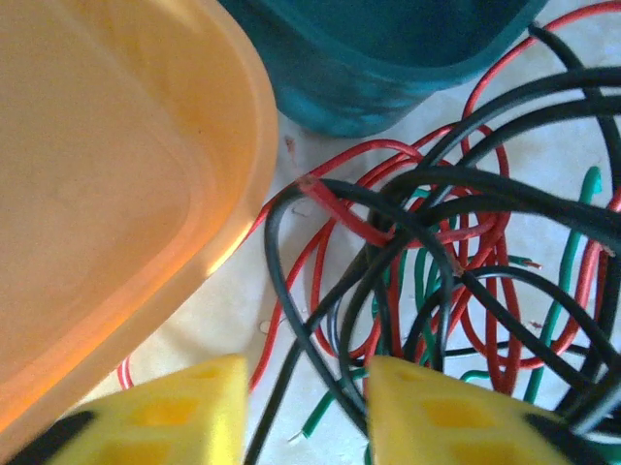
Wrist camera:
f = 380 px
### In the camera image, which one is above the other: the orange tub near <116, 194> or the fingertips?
The orange tub near <116, 194>.

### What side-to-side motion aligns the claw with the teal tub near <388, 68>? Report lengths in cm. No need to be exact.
2cm to the right.

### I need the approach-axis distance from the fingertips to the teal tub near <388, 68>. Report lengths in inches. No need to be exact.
2in.

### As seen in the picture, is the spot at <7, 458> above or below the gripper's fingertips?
Below.

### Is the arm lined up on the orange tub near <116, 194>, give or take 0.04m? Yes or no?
No.

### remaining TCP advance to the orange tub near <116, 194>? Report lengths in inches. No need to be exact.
3in.

